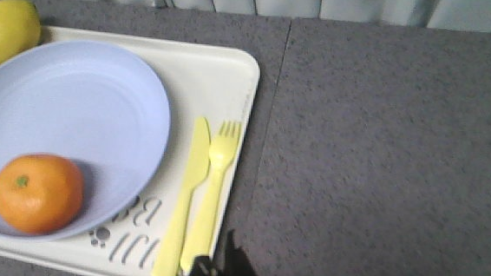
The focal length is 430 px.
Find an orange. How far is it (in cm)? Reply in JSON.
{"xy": [38, 193], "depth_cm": 35.0}
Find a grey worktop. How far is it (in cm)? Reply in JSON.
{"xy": [372, 161], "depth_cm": 39.9}
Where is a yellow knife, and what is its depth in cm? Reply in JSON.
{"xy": [183, 201], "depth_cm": 39.4}
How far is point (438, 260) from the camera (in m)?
0.36
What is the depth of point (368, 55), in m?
0.45
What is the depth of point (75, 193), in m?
0.37
